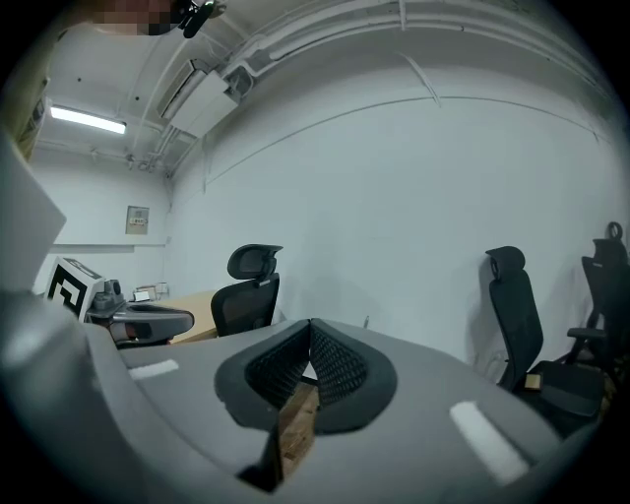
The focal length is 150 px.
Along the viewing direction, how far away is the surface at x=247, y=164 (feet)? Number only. 4.3
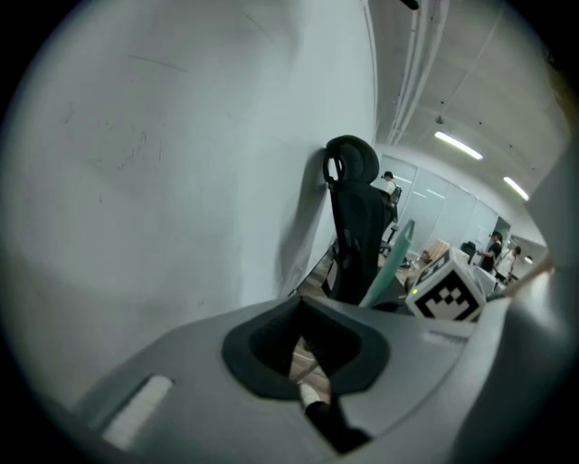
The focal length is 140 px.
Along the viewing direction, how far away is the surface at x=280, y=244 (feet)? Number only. 1.6
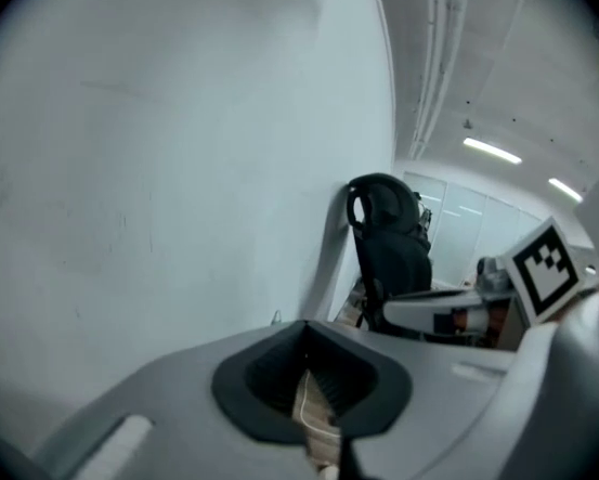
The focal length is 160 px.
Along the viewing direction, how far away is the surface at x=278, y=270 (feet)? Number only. 1.0
